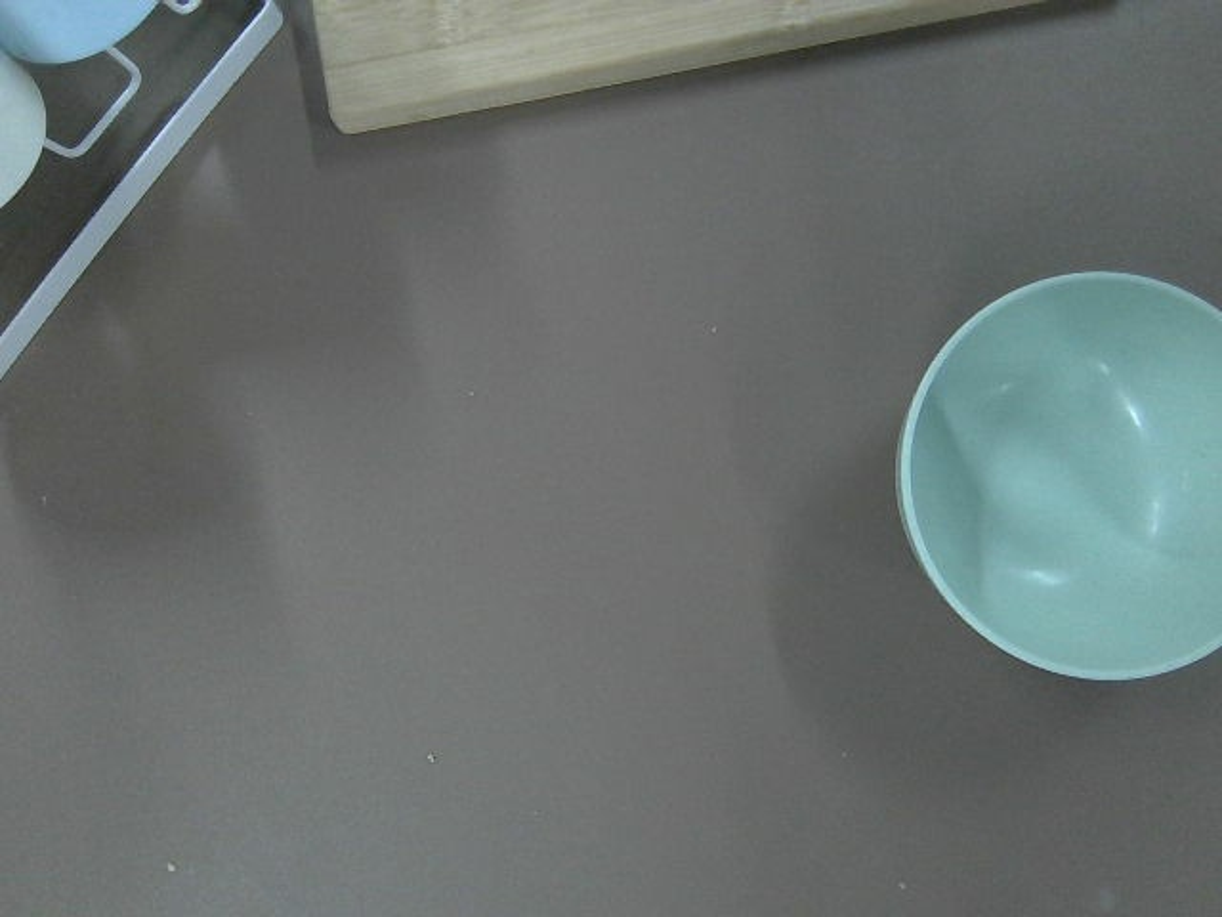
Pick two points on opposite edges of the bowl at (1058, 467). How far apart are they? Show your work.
Physical size ≈ 13.4 cm
Opposite edges: (1059, 277), (1059, 671)
Apparent size = 671 - 277 = 394 px
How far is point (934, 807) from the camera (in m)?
0.344
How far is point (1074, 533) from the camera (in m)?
0.348
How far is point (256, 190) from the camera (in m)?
0.362
